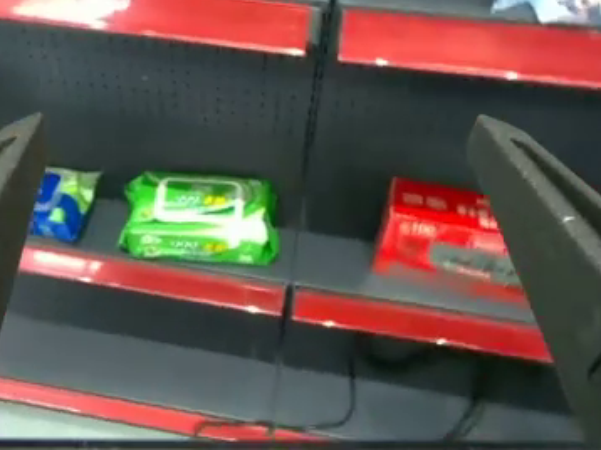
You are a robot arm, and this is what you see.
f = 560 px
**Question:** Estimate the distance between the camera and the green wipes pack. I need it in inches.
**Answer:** Maybe 27.8 in.

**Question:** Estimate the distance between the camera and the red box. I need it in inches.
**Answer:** Maybe 26.1 in.

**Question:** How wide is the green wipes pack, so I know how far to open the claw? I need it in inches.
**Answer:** 4.5 in wide.

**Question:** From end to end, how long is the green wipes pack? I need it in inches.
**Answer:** 7.3 in end to end.

